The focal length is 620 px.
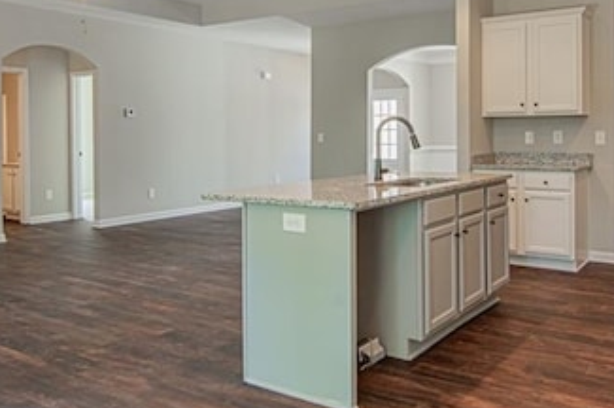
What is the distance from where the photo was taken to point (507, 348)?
3428mm

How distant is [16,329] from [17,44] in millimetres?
4162

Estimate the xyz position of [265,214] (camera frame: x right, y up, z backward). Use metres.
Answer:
(-0.19, -0.04, -2.94)

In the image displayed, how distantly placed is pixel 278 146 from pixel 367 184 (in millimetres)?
7324

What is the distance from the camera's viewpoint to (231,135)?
9785 millimetres

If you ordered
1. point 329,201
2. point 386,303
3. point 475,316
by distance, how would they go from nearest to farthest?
1. point 329,201
2. point 386,303
3. point 475,316

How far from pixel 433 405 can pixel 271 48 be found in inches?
332

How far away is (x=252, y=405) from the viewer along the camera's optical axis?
286 centimetres

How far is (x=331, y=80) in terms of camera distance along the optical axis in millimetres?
8145

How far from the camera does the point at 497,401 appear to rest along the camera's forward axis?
279 cm

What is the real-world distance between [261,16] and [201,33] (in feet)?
6.15

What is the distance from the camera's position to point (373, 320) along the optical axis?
3.37m

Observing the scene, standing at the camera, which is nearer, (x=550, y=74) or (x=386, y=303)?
(x=386, y=303)

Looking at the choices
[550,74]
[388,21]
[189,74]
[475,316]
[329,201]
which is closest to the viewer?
[329,201]

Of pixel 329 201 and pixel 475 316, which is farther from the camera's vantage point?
pixel 475 316

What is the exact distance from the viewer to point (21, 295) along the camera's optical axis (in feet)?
15.9

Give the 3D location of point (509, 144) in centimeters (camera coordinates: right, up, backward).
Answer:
(190, 56, -572)

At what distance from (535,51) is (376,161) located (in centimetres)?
241

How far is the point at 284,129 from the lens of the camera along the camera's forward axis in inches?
423

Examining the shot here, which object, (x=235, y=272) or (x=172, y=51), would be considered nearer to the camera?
(x=235, y=272)

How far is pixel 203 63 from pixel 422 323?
6.88 m

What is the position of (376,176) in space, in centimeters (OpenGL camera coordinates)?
(42, 17, -366)

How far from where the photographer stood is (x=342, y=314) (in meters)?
2.72
